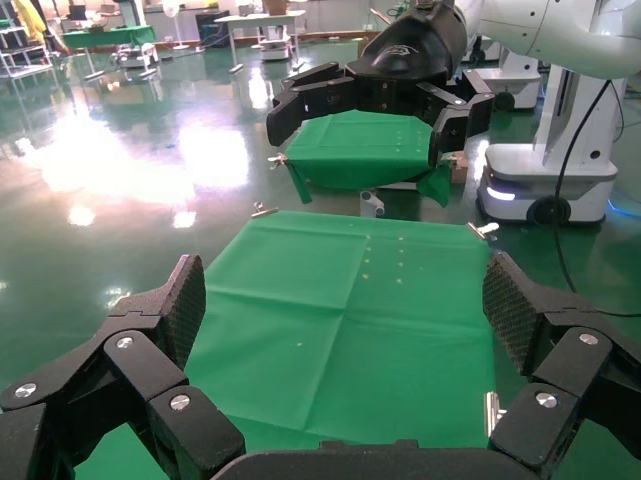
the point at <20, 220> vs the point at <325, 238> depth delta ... 1367 millimeters
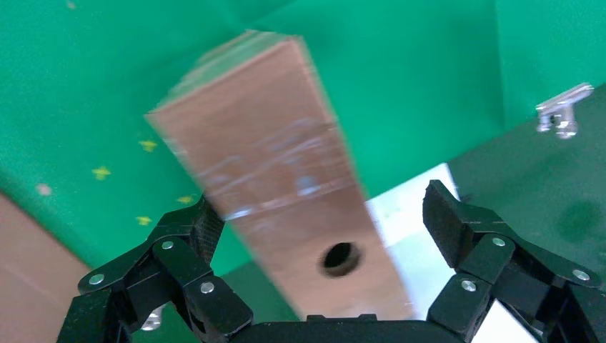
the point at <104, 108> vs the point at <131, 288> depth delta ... 199 millimeters
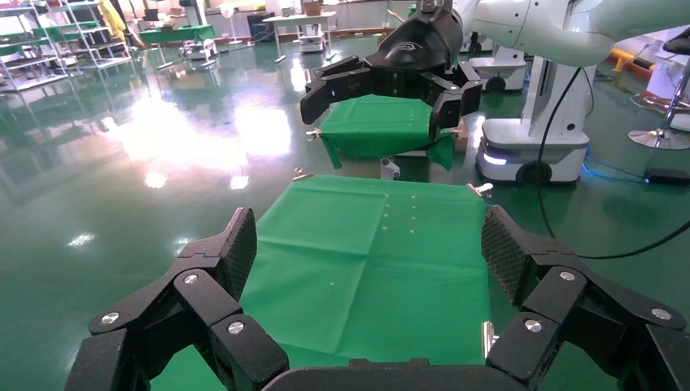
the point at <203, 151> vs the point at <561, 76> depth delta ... 935 millimeters
